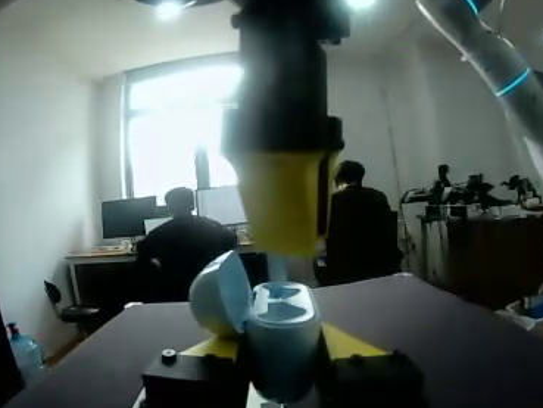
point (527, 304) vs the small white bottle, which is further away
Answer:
No small white bottle in view, so I can't say.
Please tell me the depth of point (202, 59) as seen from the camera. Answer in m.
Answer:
About 2.88 m
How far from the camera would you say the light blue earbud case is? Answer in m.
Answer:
About 0.09 m
